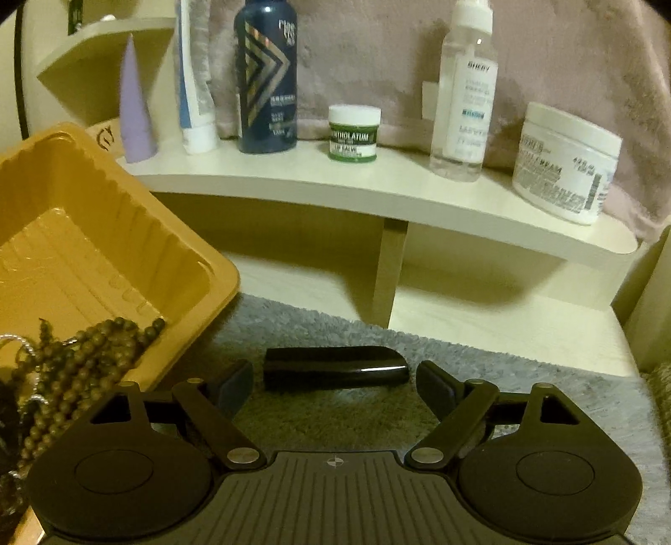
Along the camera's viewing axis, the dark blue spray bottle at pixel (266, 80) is 15.8 cm out.
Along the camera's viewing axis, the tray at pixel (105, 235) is 17.5 cm out.
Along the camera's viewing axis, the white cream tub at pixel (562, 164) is 11.7 cm out.
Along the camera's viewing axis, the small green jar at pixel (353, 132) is 16.3 cm out.
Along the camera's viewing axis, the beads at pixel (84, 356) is 13.4 cm out.
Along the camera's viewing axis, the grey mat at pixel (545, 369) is 16.7 cm out.
